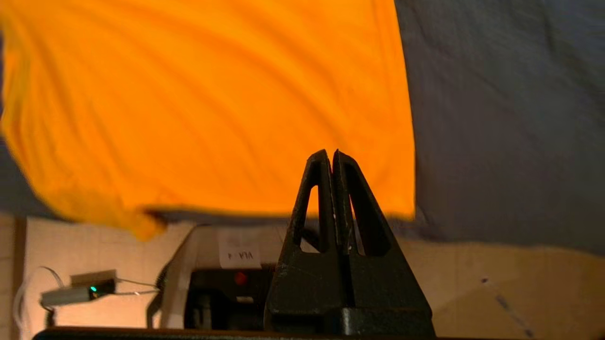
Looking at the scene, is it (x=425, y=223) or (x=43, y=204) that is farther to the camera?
(x=43, y=204)

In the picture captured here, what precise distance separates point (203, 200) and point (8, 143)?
1.061 ft

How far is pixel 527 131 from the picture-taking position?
0.30 m

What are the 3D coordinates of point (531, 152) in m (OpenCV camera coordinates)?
(0.227, -0.018, 0.297)

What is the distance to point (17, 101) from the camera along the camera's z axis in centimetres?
44.2

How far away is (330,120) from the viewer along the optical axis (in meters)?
0.34

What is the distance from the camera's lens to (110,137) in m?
0.41

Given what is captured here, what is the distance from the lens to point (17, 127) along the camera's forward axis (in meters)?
0.44

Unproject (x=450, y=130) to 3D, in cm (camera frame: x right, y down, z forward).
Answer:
(15.4, -4.2, 31.5)

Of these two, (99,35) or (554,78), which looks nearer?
(554,78)

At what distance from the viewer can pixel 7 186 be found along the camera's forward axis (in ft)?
1.52

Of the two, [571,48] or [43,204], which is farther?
[43,204]

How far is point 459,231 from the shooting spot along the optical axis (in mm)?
320

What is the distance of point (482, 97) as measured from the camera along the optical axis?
30.4cm

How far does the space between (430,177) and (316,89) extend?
0.16 metres

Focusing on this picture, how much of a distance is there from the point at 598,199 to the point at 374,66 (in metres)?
0.26

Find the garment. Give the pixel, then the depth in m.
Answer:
[212,104], 0.375 m

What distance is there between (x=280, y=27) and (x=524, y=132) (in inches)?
10.89
